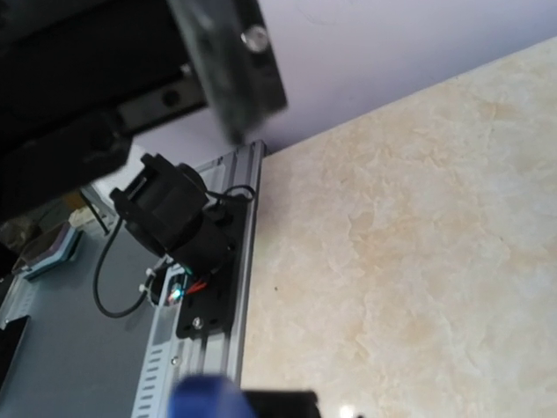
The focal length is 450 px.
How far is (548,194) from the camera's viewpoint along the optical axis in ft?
1.17

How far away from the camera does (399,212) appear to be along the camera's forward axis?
435 millimetres

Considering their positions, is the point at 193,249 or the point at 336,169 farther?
the point at 336,169

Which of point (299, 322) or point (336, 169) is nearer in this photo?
point (299, 322)

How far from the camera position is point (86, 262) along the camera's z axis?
2.304 ft

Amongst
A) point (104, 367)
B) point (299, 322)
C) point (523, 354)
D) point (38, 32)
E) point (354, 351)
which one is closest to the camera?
point (38, 32)

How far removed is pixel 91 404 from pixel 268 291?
252 mm

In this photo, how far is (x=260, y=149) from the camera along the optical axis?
2.121ft

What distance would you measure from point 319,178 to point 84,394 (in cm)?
38.9

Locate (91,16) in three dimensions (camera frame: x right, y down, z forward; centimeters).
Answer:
(-5.3, -5.4, 11.5)

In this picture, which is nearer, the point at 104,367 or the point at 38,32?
the point at 38,32

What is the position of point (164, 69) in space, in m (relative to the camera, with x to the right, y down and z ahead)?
(-0.035, -0.042, 0.131)

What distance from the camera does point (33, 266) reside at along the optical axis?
74.3 cm

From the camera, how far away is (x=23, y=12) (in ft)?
0.34

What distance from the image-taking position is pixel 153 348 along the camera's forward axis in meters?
0.49

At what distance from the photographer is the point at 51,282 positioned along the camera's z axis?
72.7 cm

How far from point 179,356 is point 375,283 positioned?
219 millimetres

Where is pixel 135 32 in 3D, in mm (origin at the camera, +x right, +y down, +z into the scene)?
(-41, -51, 122)

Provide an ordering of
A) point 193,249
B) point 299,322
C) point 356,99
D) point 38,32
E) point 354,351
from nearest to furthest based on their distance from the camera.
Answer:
1. point 38,32
2. point 354,351
3. point 299,322
4. point 193,249
5. point 356,99

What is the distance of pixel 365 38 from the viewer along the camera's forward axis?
21.46 inches

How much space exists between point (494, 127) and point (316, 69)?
0.810ft

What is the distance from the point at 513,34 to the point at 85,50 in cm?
57.1

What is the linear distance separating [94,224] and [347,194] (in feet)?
1.64
